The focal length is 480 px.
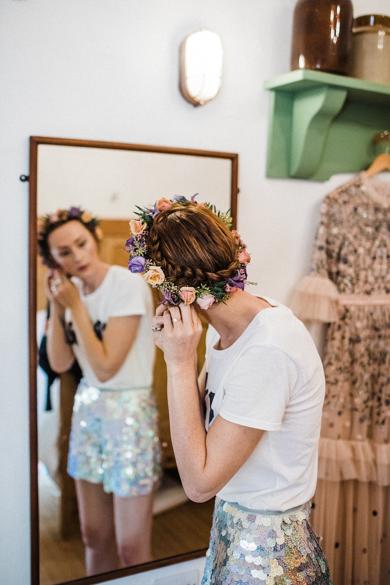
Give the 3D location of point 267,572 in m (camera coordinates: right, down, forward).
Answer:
(0.15, 0.57, 0.98)

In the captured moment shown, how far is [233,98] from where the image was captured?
57.4 inches

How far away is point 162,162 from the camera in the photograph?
134 centimetres

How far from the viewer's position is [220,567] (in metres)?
1.05

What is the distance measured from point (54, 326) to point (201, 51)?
85cm

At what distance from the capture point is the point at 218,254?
0.94 meters

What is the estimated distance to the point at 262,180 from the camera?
5.09 ft

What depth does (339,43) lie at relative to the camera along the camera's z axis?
4.68ft

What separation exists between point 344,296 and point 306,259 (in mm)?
182

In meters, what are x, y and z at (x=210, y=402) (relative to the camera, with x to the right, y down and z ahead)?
(0.04, 0.25, 1.10)

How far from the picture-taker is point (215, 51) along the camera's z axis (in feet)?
4.35

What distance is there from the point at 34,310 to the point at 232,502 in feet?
2.18

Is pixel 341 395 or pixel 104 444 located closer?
pixel 104 444

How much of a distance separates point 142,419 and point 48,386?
0.93 feet

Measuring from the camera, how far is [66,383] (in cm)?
127

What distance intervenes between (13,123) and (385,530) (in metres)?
1.82

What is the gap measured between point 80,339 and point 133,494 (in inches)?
18.5

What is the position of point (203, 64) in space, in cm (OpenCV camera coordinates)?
(2, -63, 132)

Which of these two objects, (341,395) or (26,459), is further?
(341,395)

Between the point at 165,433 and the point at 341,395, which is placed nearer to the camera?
the point at 165,433

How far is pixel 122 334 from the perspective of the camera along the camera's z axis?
1328 mm
